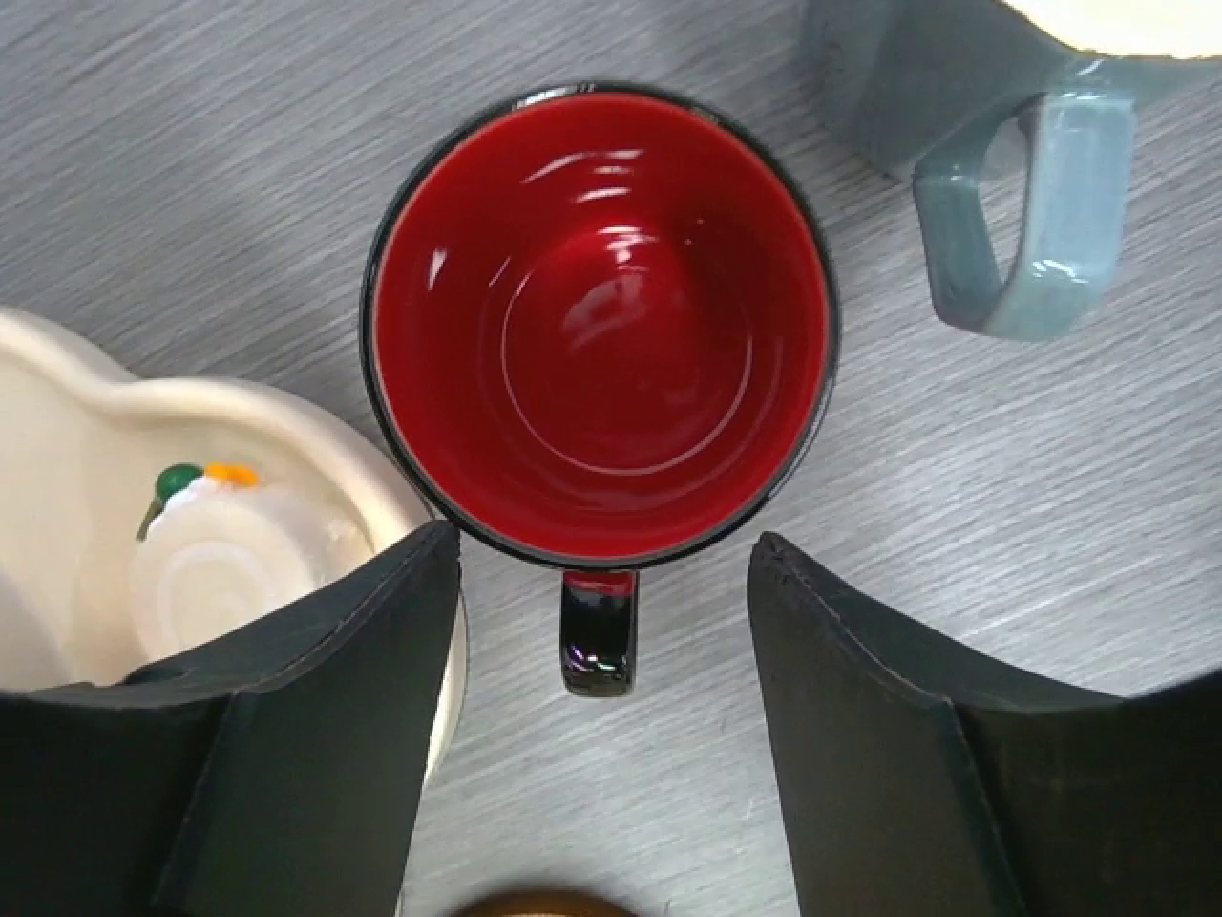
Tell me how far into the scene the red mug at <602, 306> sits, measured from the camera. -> That's 20.5 centimeters.
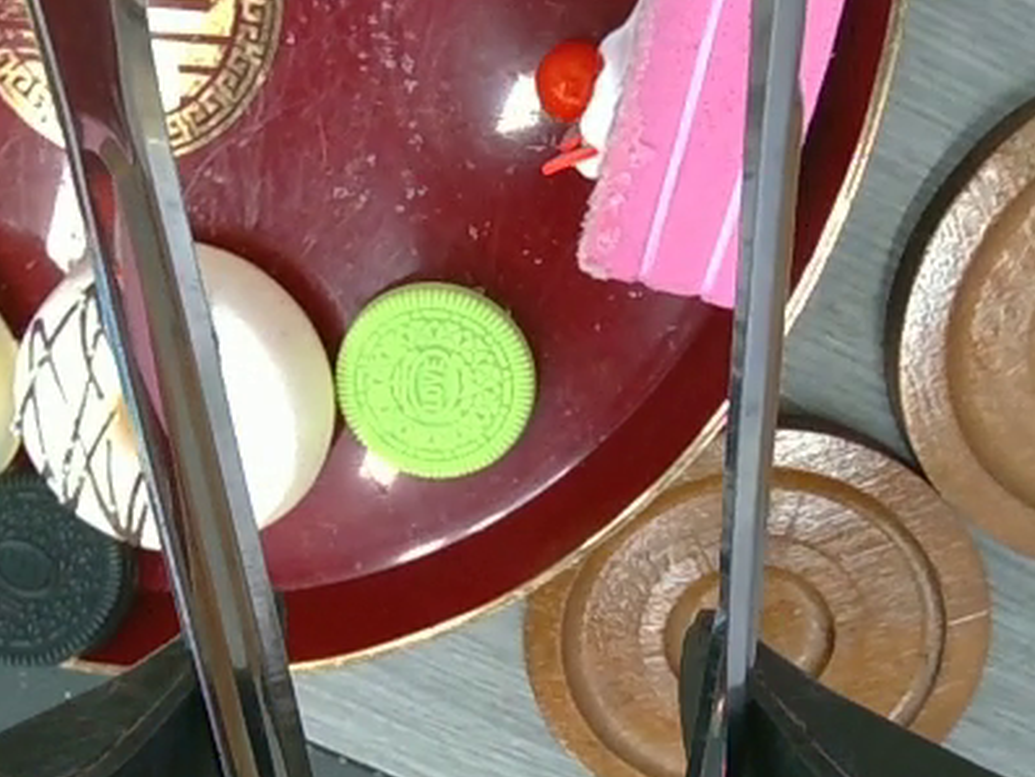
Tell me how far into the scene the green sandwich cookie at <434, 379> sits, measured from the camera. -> That's 22.3 centimeters.
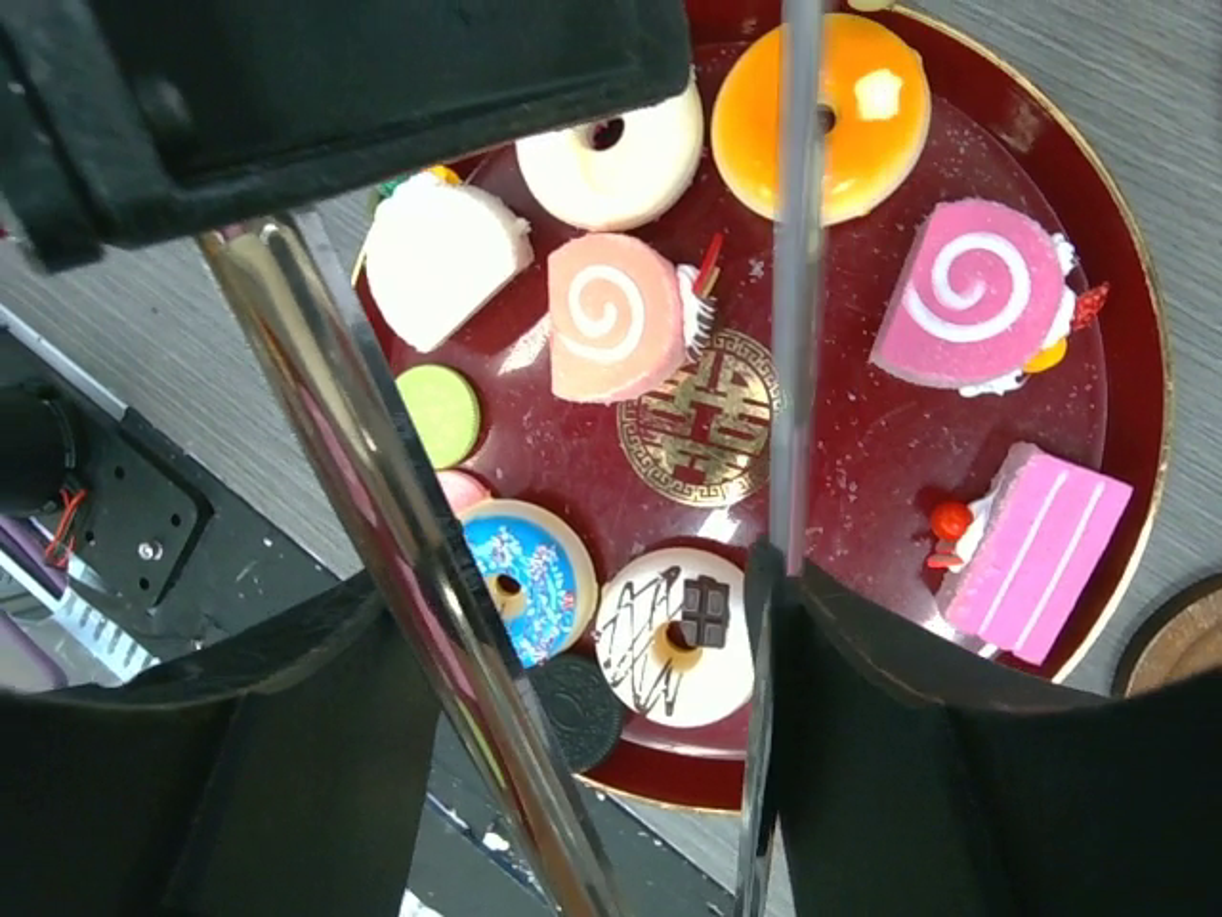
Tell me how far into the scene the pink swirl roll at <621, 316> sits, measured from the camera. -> That's 26.0 centimeters.
